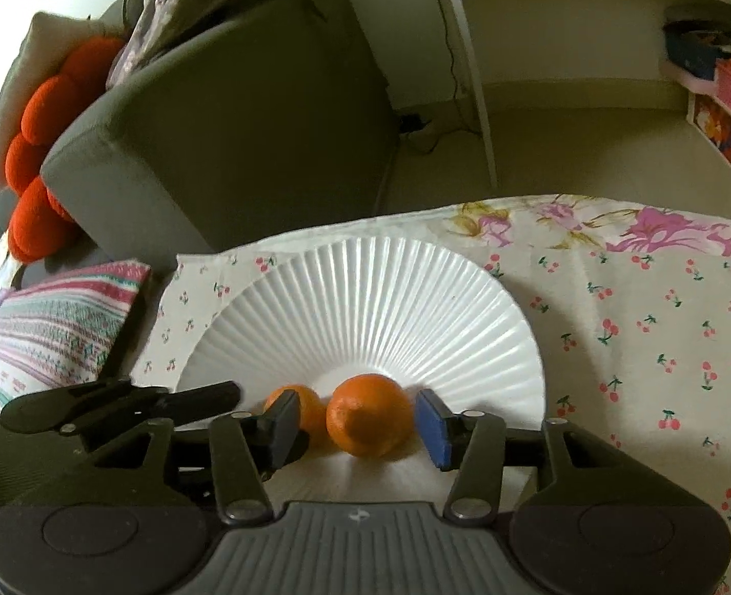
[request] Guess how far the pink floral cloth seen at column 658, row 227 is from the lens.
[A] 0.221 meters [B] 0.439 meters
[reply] [A] 0.221 meters
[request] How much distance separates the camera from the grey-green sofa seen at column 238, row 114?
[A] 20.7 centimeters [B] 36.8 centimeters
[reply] [B] 36.8 centimeters
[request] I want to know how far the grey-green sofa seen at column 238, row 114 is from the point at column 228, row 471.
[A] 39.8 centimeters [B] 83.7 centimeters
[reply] [A] 39.8 centimeters
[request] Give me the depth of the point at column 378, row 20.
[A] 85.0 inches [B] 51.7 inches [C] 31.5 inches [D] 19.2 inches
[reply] [C] 31.5 inches
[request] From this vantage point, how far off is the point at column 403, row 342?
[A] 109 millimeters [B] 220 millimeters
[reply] [B] 220 millimeters
